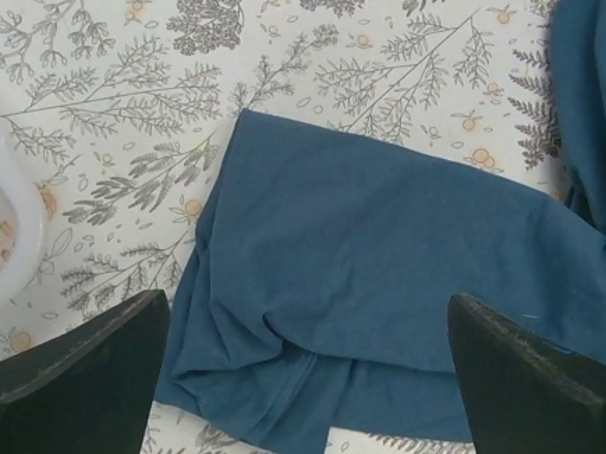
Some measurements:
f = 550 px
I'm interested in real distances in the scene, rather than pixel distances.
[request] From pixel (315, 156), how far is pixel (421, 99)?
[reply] Approximately 10.4 cm
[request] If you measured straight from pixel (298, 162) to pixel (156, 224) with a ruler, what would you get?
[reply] Approximately 10.6 cm
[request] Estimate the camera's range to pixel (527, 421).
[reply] Approximately 9.4 cm
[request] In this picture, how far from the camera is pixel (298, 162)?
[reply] Approximately 33.5 cm
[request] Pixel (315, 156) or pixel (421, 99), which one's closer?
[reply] Pixel (315, 156)
